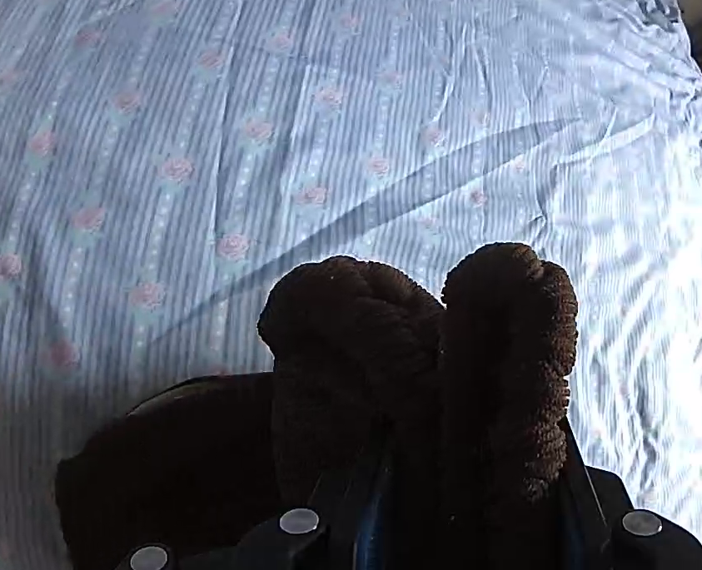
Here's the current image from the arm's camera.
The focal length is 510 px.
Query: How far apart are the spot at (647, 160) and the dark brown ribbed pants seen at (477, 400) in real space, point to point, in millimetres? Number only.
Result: 672
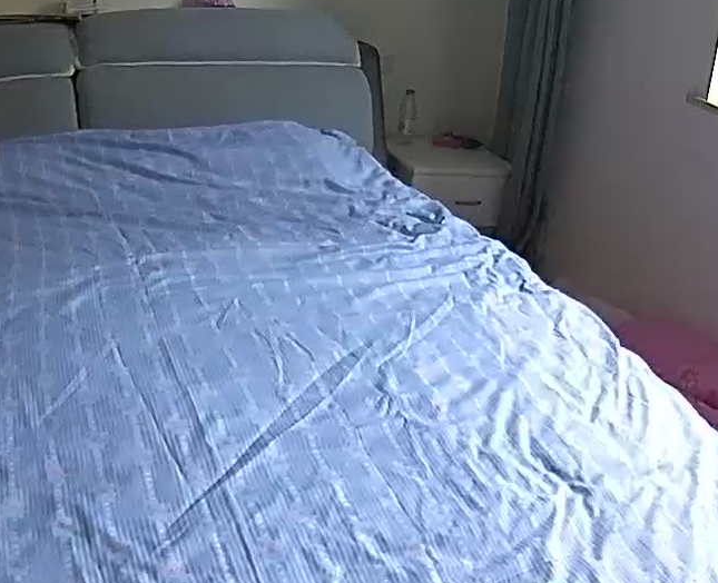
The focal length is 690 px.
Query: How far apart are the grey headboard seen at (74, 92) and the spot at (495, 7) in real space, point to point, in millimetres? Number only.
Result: 1663
